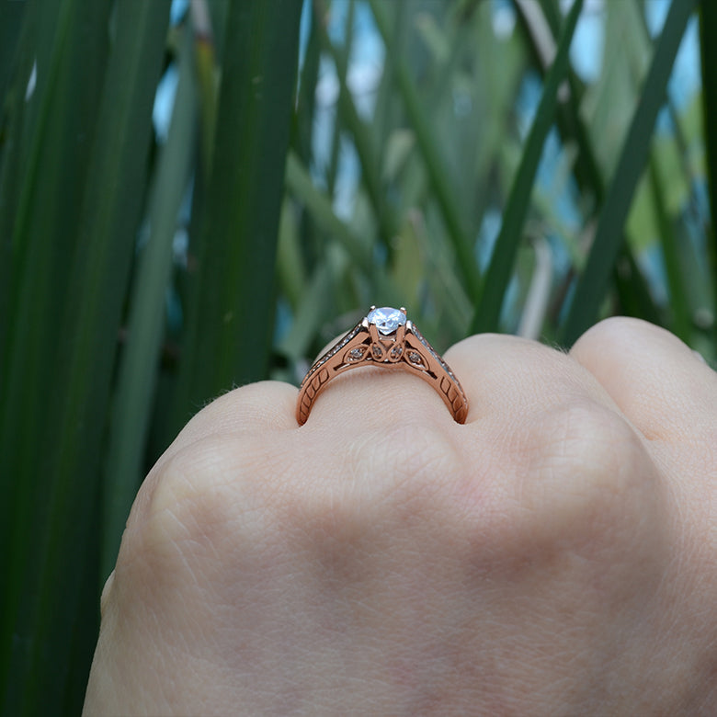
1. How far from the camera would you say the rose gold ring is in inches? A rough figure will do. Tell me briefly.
About 6 inches.
